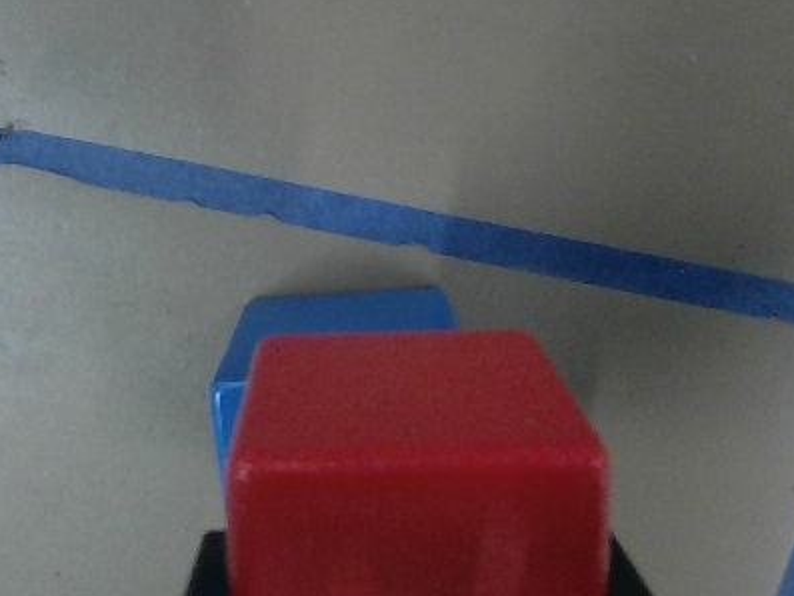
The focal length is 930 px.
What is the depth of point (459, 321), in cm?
22.2
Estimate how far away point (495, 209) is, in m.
0.215
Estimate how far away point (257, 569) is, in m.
0.123
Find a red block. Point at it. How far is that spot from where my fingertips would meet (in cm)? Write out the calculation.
Where the fingertips would meet: pixel (404, 579), depth: about 16.0 cm
Red block: pixel (419, 533), depth: about 12.1 cm
Forward = object depth - fingertip depth = 12.1 - 16.0 = -3.9 cm
Right of the fingertips: about -0.1 cm
Down from the fingertips: about -2.0 cm
Distance = sqrt(forward^2 + right^2 + down^2) = sqrt((-3.9)^2 + (-0.1)^2 + (-2.0)^2) = 4.4 cm
